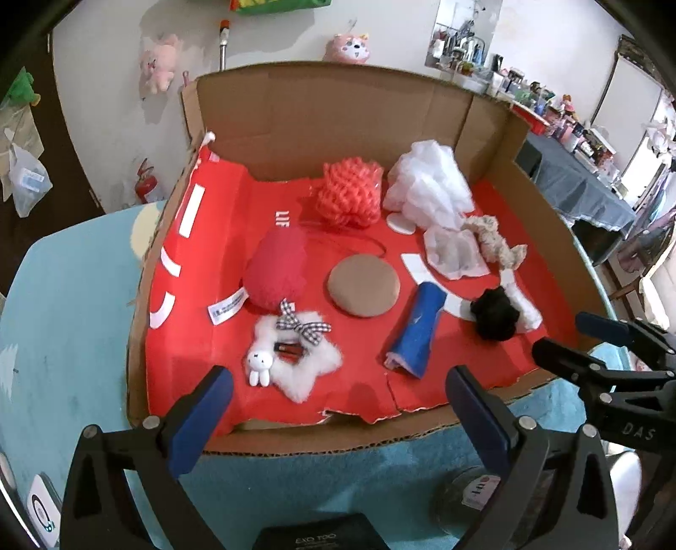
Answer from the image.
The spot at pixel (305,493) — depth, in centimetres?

~12.6 centimetres

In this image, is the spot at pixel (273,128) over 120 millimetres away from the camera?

Yes

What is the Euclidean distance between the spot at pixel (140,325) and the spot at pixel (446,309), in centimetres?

~21.7 centimetres

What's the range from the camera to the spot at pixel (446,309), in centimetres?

~20.3 centimetres

